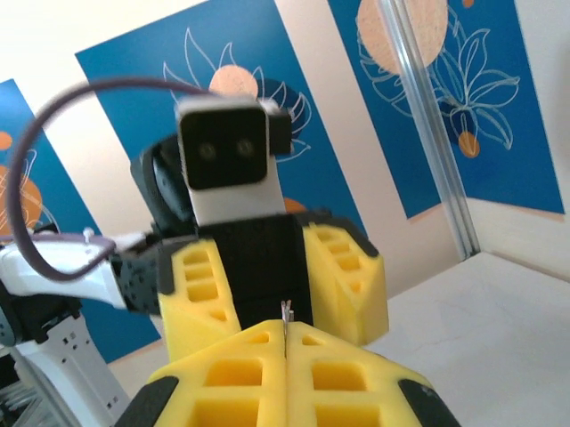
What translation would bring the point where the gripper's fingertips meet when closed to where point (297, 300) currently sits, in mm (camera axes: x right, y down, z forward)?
(6, 14, 99)

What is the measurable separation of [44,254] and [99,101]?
45.4 cm

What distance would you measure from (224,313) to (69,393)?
44.5 cm

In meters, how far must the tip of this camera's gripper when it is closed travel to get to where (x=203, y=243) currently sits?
0.082

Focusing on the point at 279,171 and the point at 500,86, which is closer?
the point at 500,86

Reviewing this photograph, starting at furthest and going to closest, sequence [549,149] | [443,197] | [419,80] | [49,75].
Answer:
[443,197] > [419,80] > [49,75] > [549,149]

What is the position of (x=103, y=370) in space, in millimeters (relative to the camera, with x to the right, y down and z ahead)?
(-240, 211, 464)

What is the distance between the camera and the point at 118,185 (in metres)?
0.731

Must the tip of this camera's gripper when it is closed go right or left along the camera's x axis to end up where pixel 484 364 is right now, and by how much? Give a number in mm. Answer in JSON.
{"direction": "right", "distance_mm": 310}

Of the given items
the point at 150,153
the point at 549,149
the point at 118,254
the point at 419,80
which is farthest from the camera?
the point at 419,80

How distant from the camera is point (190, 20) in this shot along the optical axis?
704 millimetres

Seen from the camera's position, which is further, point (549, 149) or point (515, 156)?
point (515, 156)

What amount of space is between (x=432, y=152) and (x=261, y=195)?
742 millimetres

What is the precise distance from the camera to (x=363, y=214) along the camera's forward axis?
834mm

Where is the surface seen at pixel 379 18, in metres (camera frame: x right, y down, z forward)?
(0.213, -0.432, 0.766)

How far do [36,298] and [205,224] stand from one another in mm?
349

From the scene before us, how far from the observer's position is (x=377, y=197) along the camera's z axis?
0.833 metres

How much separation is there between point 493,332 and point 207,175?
0.614 meters

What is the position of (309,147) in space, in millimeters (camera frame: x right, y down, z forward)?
(59, -149, 787)

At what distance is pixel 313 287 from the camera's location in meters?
0.164

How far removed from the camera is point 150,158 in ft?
0.791

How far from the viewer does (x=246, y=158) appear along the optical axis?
17.6cm

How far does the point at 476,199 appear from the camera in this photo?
2.634 ft

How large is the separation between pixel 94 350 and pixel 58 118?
1.580ft

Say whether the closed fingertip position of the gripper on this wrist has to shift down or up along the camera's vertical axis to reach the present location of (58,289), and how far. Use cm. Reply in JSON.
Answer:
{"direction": "down", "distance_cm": 4.5}

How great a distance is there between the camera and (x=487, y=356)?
0.549 metres

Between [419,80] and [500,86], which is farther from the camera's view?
[419,80]
